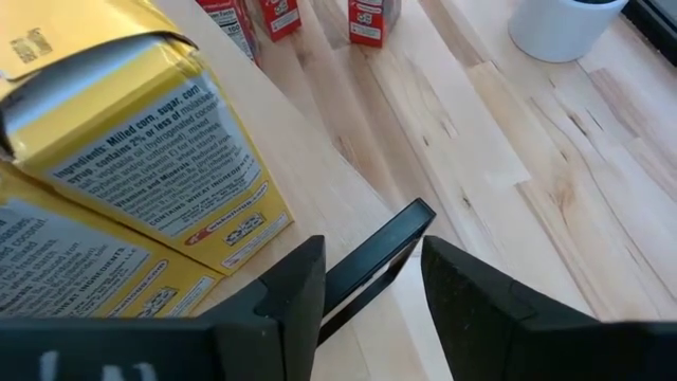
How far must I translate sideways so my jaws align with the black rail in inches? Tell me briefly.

It comes to 0.1 in right.

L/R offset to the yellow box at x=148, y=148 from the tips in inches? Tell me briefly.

2.0 in left to line up with the yellow box.

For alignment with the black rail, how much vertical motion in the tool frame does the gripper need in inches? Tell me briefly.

Go 0.6 in down.

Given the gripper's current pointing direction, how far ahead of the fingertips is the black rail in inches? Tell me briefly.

Roughly 0.9 in ahead of the tips.

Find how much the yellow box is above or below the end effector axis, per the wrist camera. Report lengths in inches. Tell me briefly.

Should be 1.5 in up.

